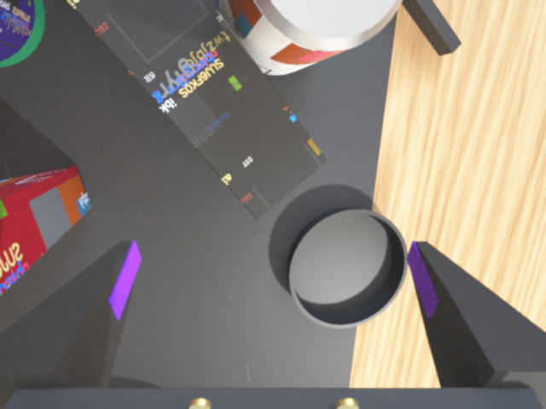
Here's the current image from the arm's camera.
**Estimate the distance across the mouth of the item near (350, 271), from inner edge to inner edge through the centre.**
9.3 centimeters.

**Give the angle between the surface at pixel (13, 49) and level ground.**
90°.

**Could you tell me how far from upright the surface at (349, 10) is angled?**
90°.

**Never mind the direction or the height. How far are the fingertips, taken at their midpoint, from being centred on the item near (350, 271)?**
11.3 centimeters.

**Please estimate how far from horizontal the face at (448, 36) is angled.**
1°.

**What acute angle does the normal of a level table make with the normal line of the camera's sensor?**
19°.

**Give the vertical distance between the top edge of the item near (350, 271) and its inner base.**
1.6 centimeters.

